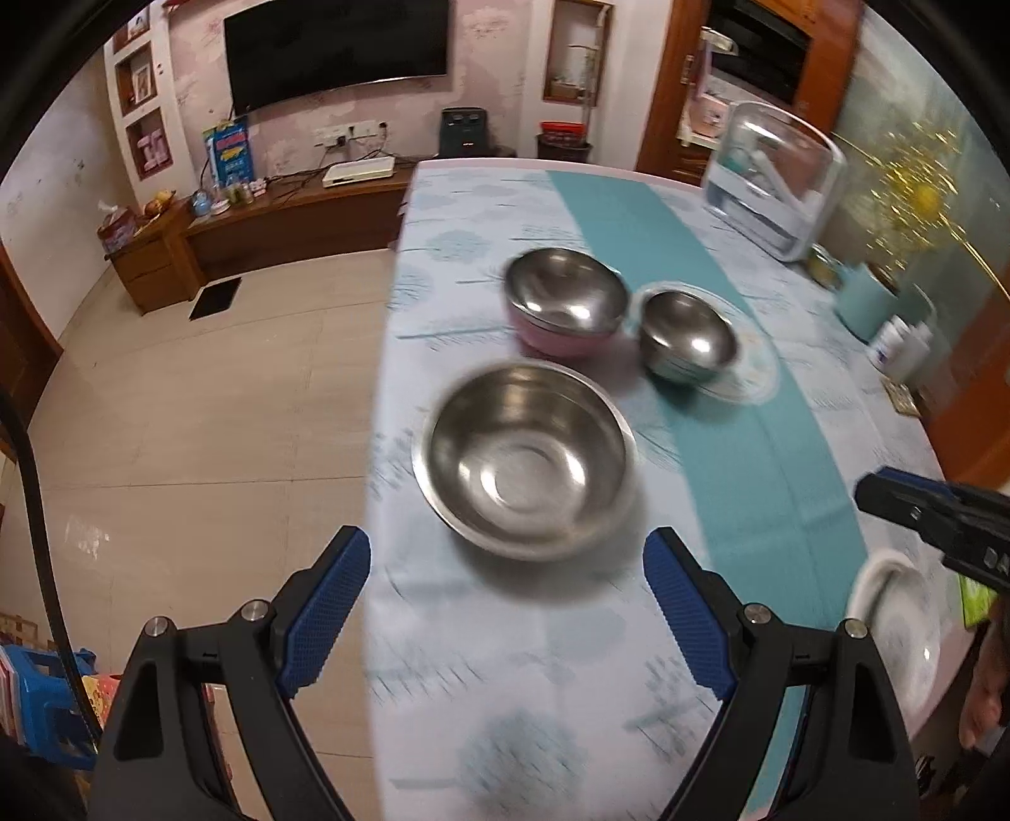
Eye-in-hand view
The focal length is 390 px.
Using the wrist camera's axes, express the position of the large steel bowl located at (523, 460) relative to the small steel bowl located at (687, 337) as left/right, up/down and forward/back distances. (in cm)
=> 17.3 to the left; 11.8 down; 5.6 back
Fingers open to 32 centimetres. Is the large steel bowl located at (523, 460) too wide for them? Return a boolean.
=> False
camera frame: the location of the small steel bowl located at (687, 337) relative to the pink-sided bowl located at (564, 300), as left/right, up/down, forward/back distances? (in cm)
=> 12.8 to the right; 3.3 down; 0.7 back
